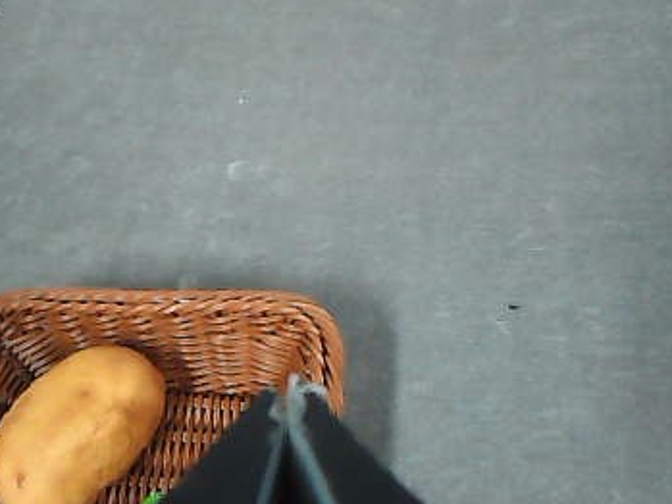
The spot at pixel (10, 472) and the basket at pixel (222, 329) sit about 114 mm from each other.
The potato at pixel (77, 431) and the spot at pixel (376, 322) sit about 171 mm from each other.
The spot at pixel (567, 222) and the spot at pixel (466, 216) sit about 56 mm from each other.
